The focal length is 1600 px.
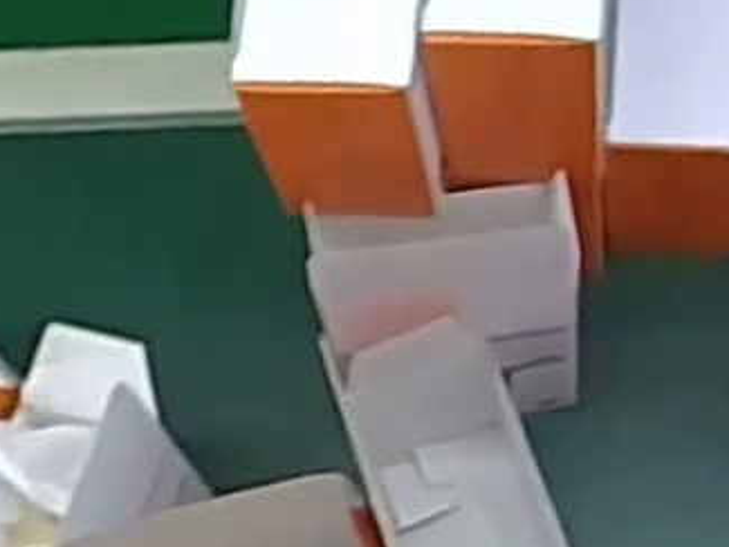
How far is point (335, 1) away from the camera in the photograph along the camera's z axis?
0.571m

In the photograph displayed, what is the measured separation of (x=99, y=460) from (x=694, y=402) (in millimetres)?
300

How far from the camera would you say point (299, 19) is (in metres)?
0.570

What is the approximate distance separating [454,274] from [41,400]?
173mm

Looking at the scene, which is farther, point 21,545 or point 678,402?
point 678,402

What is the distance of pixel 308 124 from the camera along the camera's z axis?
0.585 metres

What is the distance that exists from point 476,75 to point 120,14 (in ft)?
2.611

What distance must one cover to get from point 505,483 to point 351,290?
0.153 m

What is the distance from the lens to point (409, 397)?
0.634 meters

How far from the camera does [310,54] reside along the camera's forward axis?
0.565 meters

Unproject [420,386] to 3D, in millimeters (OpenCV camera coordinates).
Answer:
(22, 44, 631)

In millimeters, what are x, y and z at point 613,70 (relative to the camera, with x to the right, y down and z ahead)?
(106, -87, 677)

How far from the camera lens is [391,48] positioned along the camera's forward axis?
1.841ft

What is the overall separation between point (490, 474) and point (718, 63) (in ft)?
0.674

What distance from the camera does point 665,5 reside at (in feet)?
2.230

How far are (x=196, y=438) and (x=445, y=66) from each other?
1.237 feet

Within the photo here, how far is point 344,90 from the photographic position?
1.853 ft

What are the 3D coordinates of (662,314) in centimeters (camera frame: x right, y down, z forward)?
(14.0, 1.9, 74.5)

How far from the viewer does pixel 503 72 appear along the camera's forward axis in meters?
0.580
